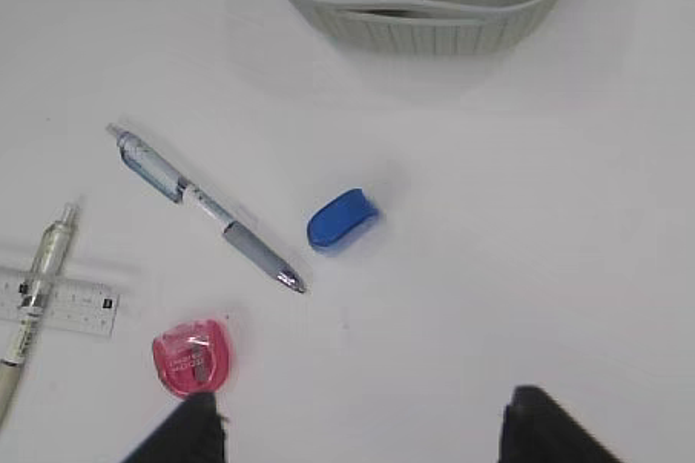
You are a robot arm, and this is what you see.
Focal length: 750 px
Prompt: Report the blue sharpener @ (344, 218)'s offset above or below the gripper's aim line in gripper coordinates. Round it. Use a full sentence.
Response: The up/down move of the end effector in its own frame that lines it up with the blue sharpener @ (344, 218) is 0.07 meters down.

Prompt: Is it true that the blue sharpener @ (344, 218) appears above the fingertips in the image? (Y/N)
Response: Y.

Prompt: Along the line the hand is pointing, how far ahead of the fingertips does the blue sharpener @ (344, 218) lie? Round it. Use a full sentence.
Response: For the fingertips to be even with the blue sharpener @ (344, 218), the arm must advance 0.26 meters.

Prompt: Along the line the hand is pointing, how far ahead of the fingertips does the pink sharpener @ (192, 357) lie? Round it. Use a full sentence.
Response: For the fingertips to be even with the pink sharpener @ (192, 357), the arm must advance 0.25 meters.

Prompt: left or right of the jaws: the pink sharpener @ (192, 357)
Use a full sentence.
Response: To line up with the pink sharpener @ (192, 357), the gripper must shift left.

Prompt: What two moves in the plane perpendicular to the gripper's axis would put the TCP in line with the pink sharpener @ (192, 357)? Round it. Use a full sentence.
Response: In the gripper's own frame, pointing the fingers straight at the pink sharpener @ (192, 357) calls for a shift of 0.09 meters left and 0.15 meters down.

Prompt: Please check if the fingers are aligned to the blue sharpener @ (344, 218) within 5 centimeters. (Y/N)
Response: N

